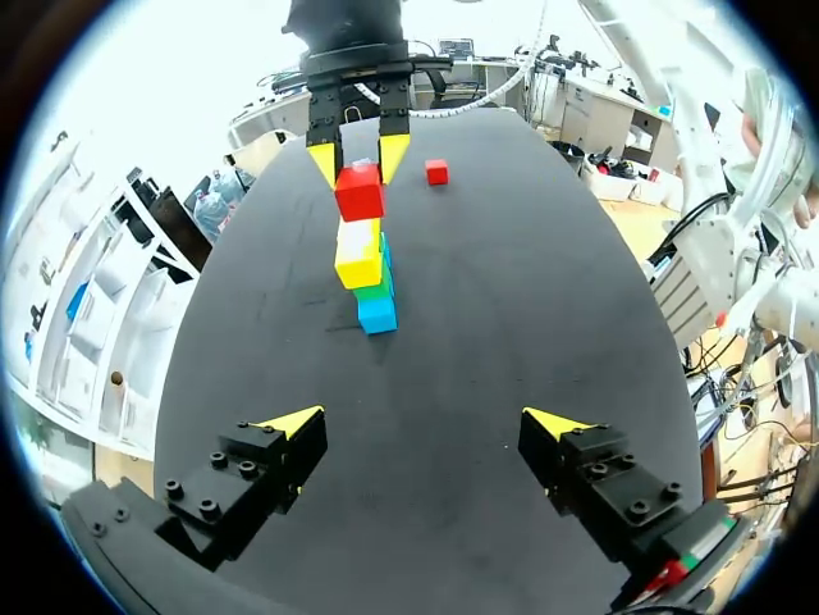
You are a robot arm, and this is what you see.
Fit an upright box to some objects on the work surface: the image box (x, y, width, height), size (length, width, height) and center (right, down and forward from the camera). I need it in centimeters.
1. blue block: [358, 297, 40, 37], [3.3, 1.7, 3.5], [-2.8, 1.0, 25.2] cm

